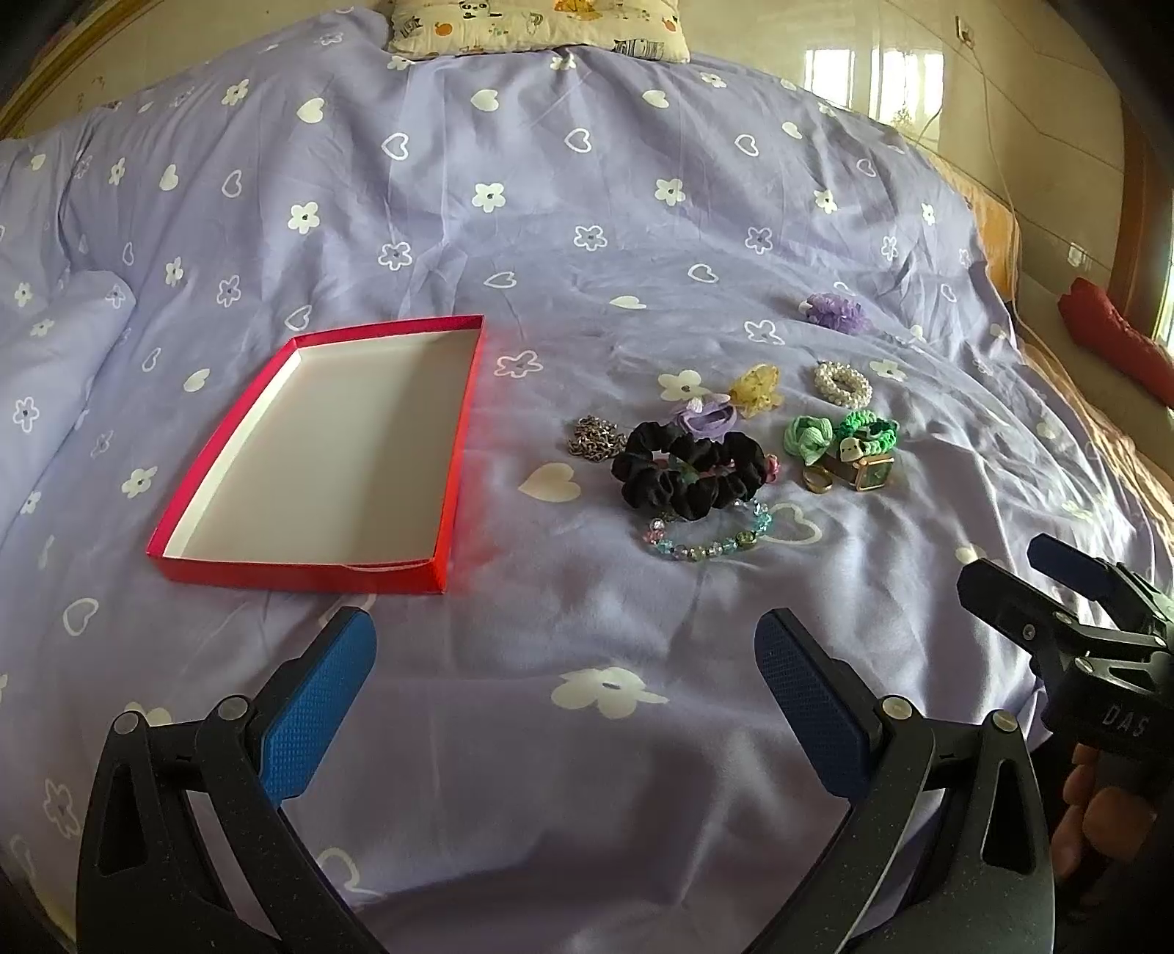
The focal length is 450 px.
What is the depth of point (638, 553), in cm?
22.6
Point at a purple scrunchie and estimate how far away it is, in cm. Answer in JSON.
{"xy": [837, 312], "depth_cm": 42.3}
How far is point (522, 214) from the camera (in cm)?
50.5
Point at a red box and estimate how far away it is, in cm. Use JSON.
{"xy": [328, 478], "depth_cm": 28.4}
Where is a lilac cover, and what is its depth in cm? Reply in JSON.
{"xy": [564, 759], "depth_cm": 12.7}
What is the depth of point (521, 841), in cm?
10.7
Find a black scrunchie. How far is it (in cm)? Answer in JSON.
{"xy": [650, 485], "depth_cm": 23.7}
